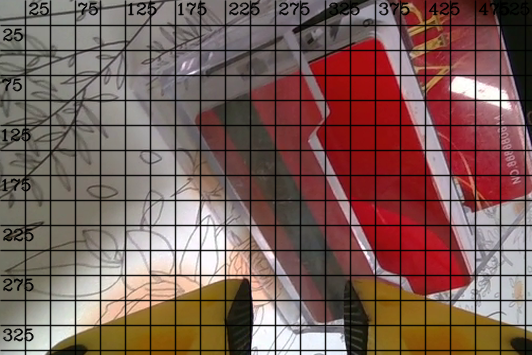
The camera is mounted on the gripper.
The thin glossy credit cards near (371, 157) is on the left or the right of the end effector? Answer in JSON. {"value": "right"}
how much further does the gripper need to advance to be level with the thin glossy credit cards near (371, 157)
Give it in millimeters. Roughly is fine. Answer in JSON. {"value_mm": 32}
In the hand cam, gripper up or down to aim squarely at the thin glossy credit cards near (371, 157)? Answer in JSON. {"value": "up"}
